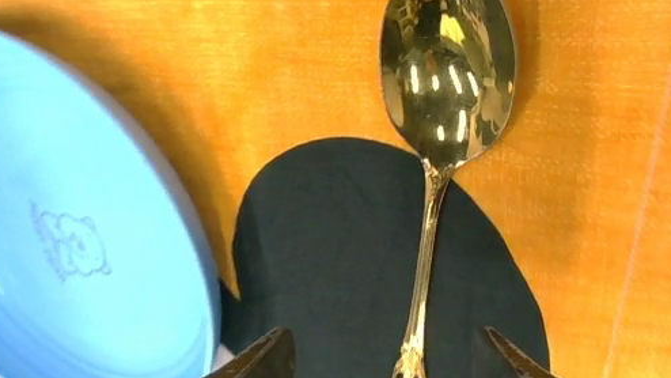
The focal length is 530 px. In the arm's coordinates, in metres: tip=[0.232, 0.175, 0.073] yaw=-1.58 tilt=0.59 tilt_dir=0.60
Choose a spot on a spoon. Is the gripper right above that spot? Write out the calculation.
Spoon: pixel (428, 226)
Where the gripper would land: (436, 265)
Error right in the image ≈ -0.003 m
Error up in the image ≈ 0.016 m
Image right, in the arm's axes = (cos(yaw), sin(yaw)) = (cos(-1.58), sin(-1.58)) = (-0.009, -1.000)
Image up, in the arm's axes = (-sin(yaw), cos(yaw)) = (1.000, -0.009)
Move = error right × image right + error up × image up = -0.003 × (-0.009, -1.000) + 0.016 × (1.000, -0.009) = (0.016, 0.003) m
New position = tip + move = (0.232, 0.175) + (0.016, 0.003) = (0.248, 0.178) m
Length of the move = √(0.016² + 0.003²) = 0.016 m
Lined up (within 0.02 m)? 0.016 < 0.02, so yes
